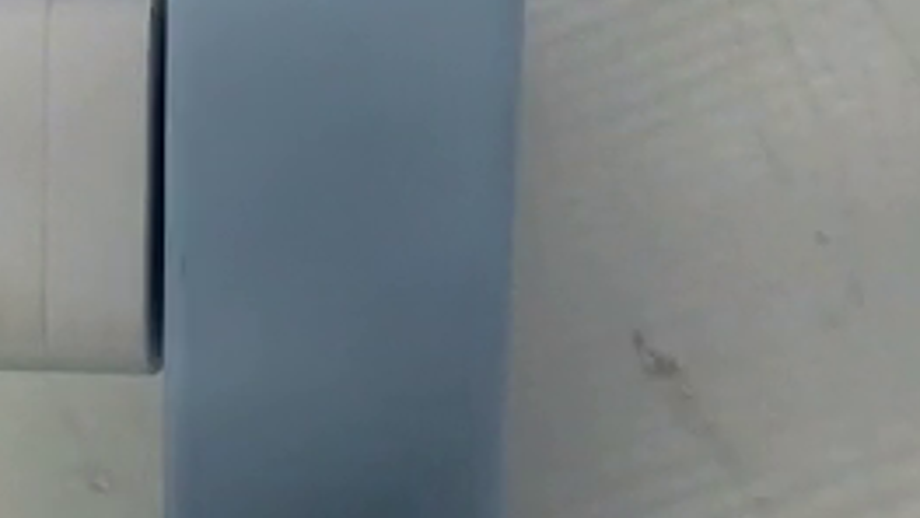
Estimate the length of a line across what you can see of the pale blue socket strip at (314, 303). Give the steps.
True size ≈ 2.6 cm
Edge pixels: (168, 300), (507, 307)
Apparent size = √((507 − 168)² + (307 − 300)²) = 339 px
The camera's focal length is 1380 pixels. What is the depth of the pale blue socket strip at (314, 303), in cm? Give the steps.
Distance = focal length × true size ÷ apparent size = 1380 × 2.6 ÷ 339 = 10.6 cm
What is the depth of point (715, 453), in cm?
15.6
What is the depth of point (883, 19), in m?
0.146
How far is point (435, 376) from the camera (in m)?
0.106
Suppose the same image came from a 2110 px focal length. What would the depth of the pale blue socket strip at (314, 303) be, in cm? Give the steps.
Distance = focal length × true size ÷ apparent size = 2110 × 2.6 ÷ 339 = 16.2 cm
